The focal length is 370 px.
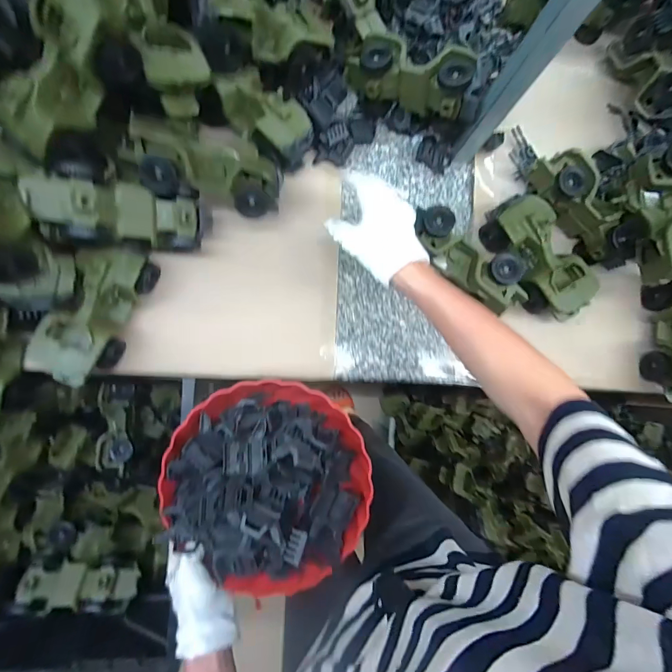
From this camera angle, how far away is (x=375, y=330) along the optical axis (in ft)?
1.832

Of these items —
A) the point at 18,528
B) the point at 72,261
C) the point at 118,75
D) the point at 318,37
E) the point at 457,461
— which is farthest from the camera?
the point at 457,461

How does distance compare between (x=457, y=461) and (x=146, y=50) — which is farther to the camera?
(x=457, y=461)

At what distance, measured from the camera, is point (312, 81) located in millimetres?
529

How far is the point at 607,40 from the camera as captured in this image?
61.2 cm

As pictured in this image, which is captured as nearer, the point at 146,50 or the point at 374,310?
the point at 146,50

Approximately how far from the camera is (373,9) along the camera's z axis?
535mm

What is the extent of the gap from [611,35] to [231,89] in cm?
64.1

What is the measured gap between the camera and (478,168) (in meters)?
0.591

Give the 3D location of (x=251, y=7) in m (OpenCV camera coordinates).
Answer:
(-0.100, -0.390, 0.434)

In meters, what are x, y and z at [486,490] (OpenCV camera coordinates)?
(0.387, 0.396, 0.939)

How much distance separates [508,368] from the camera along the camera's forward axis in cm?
35.8

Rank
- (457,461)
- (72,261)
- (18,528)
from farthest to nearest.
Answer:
(457,461) → (18,528) → (72,261)

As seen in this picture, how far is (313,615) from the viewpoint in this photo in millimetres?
571

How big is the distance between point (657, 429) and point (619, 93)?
84.6 centimetres

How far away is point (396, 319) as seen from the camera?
1.844ft

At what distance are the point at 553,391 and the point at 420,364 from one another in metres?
0.234

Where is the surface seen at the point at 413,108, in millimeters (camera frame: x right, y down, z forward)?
(115, -339, 544)

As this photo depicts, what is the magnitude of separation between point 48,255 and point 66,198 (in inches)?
2.83

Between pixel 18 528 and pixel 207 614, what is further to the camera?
pixel 18 528

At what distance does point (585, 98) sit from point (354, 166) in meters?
0.442

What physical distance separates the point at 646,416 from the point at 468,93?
1.053 meters

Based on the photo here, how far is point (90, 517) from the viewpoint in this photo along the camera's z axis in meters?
0.717
